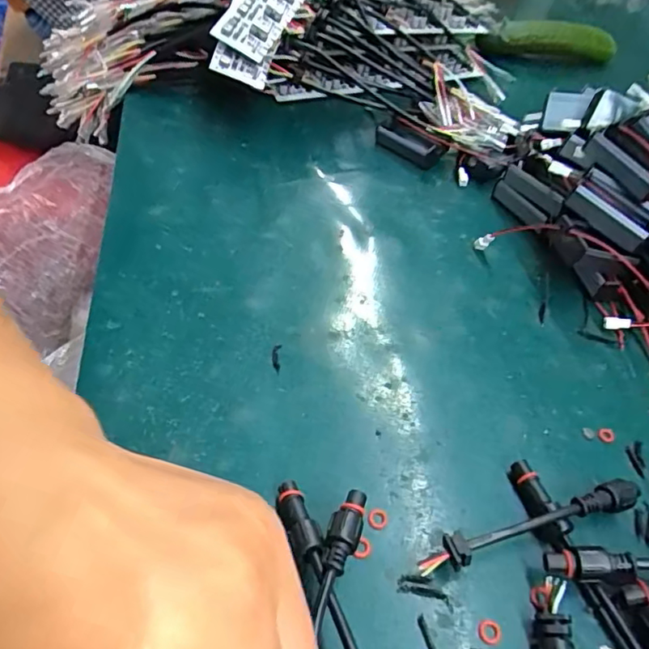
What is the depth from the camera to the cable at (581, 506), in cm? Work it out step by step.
Opposite edges: (418, 563), (639, 489)
Physical size across the line of sight: about 9.7 cm
Size in pixels = sqrt((639 - 418)^2 + (563 - 489)^2) = 233 px
Focal length: about 540 px
Distance from the camera = focal length * physical size / size in pixels = 540 * 9.7 / 233 = 22.5 cm
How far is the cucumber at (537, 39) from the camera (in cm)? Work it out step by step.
Opposite edges: (475, 37), (617, 49)
Physical size across the line of sight: about 14.3 cm
Size in pixels = sqrt((617 - 475)^2 + (49 - 37)^2) = 143 px
Distance from the camera = focal length * physical size / size in pixels = 540 * 14.3 / 143 = 54.0 cm
